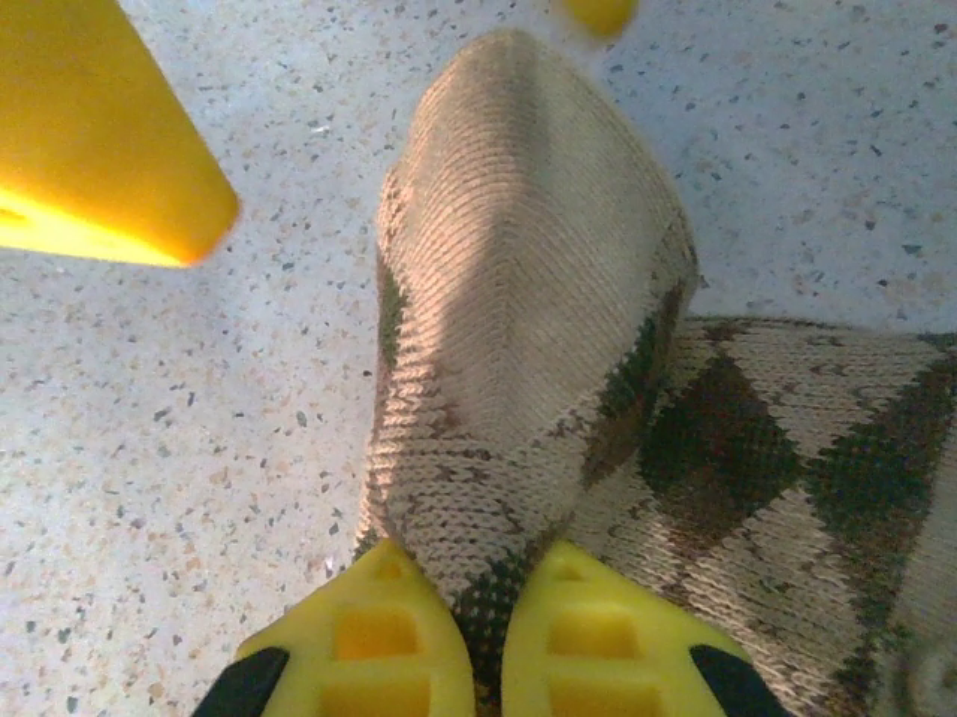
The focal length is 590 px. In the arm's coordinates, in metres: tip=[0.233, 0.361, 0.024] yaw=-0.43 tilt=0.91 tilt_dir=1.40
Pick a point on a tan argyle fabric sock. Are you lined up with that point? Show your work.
Tan argyle fabric sock: pixel (758, 469)
Spot straight below the gripper: (489, 581)
Offset right in the image: about 0.044 m
Offset up in the image: about 0.017 m
Image right, in the arm's axes = (cos(yaw), sin(yaw)) = (cos(-0.43), sin(-0.43)) = (0.909, -0.417)
Image up, in the arm's axes = (-sin(yaw), cos(yaw)) = (0.417, 0.909)
Move = offset right * image right + offset up * image up = 0.044 * (0.909, -0.417) + 0.017 * (0.417, 0.909) = (0.047, -0.003) m
New position = tip + move = (0.233, 0.361) + (0.047, -0.003) = (0.280, 0.358) m
Distance to move = sqrt(0.047^2 + (-0.003)^2) = 0.047 m
Lined up (within 0.02 m)? 0.047 >= 0.02, so no
